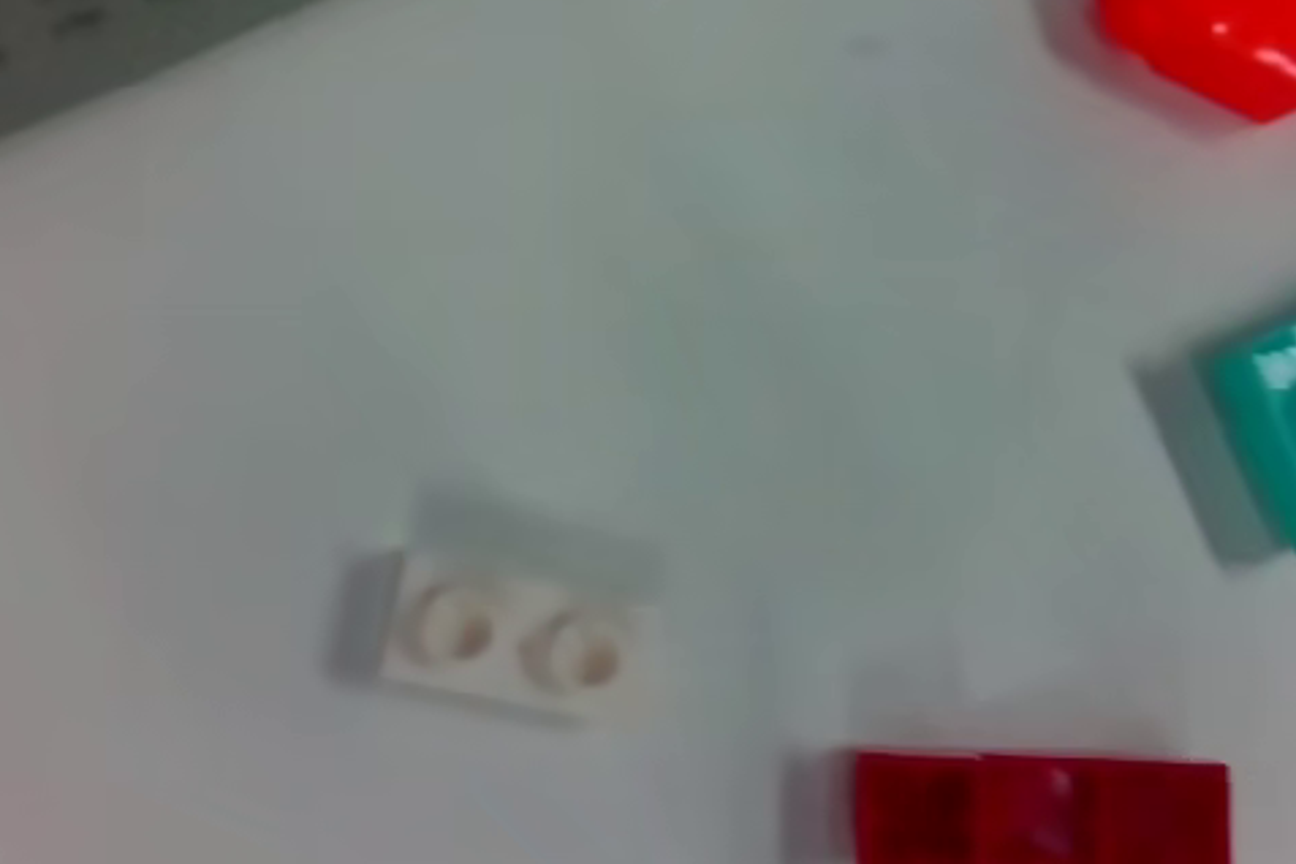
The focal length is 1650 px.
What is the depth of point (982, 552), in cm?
22.4
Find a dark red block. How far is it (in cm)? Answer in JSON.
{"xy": [1036, 813], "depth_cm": 21.6}
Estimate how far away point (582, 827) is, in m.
0.208
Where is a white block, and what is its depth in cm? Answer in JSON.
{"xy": [506, 637], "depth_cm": 20.0}
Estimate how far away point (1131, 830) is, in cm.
21.6
